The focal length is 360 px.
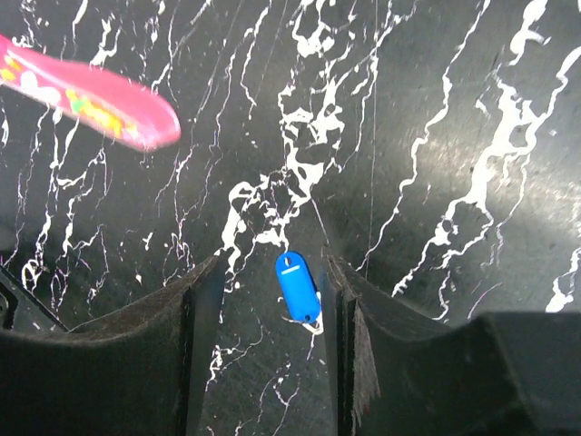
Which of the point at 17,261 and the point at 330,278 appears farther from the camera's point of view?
the point at 17,261

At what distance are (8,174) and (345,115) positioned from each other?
14.38 inches

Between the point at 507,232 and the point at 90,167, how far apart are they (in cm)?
32.8

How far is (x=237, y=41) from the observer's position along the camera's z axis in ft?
0.821

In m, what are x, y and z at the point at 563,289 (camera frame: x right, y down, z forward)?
(0.138, 0.034, 0.179)

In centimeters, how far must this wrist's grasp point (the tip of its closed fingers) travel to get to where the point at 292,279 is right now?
9.0

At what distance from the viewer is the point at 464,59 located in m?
0.193

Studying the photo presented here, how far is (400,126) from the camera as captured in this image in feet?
0.683

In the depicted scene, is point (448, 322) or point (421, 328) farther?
point (448, 322)

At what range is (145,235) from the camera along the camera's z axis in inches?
11.62

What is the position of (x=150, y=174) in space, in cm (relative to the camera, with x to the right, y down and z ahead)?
(-11.5, -3.8, 29.0)

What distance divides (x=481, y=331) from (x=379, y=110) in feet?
0.639

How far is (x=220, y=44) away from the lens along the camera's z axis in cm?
25.7

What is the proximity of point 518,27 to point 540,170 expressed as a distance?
0.074 m

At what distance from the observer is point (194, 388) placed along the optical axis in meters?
0.096

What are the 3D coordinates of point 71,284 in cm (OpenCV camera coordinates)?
(-21.1, 6.1, 33.9)

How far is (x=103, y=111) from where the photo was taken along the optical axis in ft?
0.508

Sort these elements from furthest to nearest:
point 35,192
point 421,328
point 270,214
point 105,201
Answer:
point 35,192 → point 105,201 → point 270,214 → point 421,328

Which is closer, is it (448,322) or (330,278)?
(330,278)

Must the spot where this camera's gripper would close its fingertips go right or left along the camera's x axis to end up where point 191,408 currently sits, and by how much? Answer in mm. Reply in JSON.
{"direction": "left", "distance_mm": 18}

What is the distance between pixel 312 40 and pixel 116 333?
21.6 cm

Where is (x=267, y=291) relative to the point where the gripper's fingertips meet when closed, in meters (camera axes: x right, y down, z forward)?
(-0.009, 0.032, 0.101)

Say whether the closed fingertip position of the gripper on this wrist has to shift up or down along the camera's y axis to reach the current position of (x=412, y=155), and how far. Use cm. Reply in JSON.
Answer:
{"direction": "up", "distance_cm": 5.5}

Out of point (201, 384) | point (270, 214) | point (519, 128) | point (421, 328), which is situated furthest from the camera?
point (270, 214)

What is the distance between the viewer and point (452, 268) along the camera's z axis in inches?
7.89

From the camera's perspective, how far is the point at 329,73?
0.224 meters
